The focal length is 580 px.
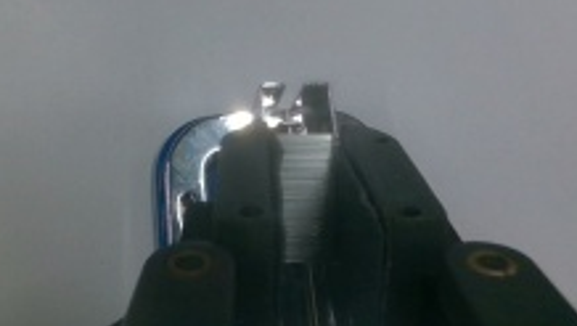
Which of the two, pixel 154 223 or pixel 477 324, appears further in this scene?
pixel 154 223

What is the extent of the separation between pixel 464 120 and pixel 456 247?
0.331 ft

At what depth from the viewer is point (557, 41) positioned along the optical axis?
179 millimetres

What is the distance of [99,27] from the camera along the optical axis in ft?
0.512

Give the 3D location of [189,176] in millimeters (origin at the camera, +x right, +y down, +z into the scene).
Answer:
(-22, 3, 123)

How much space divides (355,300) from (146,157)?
0.264 ft

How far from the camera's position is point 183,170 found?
0.124 m

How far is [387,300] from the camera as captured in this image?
0.244 ft

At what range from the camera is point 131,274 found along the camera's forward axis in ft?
0.450

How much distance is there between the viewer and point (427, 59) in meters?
0.170

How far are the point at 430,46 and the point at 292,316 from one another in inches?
4.08

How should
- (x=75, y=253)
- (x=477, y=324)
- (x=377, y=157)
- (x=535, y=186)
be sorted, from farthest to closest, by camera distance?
(x=535, y=186) > (x=75, y=253) > (x=377, y=157) > (x=477, y=324)

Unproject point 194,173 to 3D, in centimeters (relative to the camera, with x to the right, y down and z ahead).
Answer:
(-2.0, 0.2, 12.4)

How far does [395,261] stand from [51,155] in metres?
0.102

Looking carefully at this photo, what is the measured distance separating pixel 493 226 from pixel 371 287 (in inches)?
3.54

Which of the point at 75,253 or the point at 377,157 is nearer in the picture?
the point at 377,157

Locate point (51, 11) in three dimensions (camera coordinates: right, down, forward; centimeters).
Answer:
(-6.6, -4.2, 15.5)

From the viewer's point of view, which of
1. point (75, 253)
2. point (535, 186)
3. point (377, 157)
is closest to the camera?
point (377, 157)

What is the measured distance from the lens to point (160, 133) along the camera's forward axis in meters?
0.149

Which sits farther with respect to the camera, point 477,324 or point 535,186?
point 535,186

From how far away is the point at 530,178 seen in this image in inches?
6.43

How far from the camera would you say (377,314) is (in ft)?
0.248

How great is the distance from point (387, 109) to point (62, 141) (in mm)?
88
